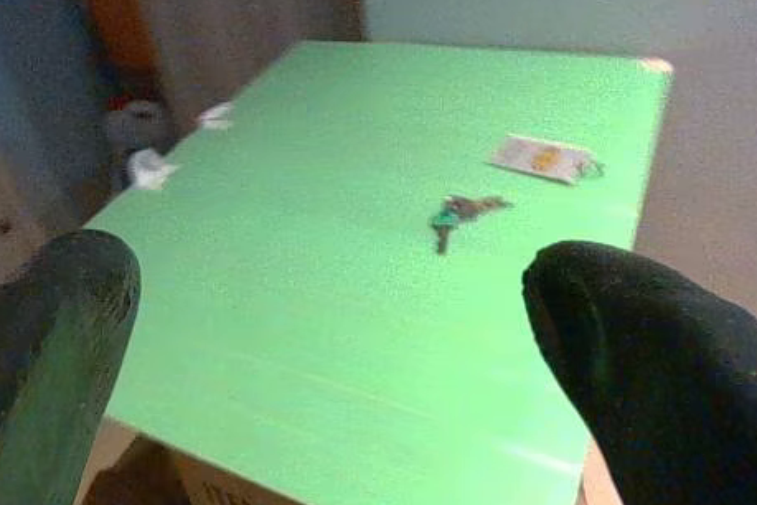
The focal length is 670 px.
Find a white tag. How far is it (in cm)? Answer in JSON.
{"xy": [535, 157], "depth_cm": 56.2}
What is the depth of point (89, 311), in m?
0.080
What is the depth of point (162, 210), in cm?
62.5
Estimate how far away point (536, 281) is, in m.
0.099
